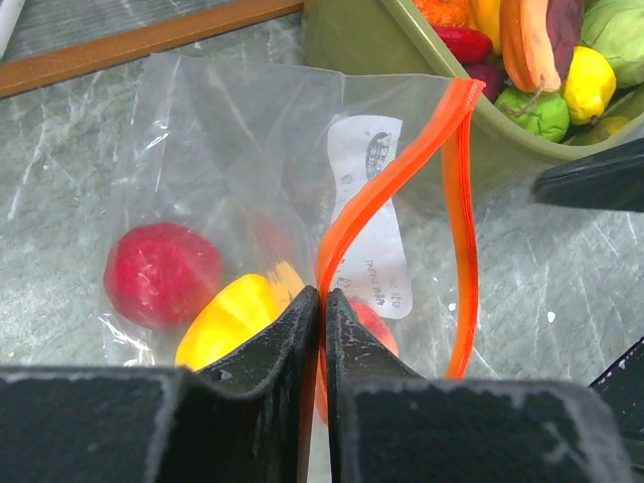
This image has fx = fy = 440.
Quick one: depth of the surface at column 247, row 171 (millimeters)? 375 millimetres
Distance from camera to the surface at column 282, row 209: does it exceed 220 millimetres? Yes
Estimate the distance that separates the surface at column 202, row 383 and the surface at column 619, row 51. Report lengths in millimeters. 501 millimetres
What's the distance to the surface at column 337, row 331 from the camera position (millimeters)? 101 millimetres
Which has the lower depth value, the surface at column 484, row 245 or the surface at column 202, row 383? The surface at column 202, row 383
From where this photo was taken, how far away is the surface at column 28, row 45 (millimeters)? 361 millimetres
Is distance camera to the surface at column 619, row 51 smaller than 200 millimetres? No
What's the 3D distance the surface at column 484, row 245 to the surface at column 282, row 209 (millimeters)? 197 millimetres
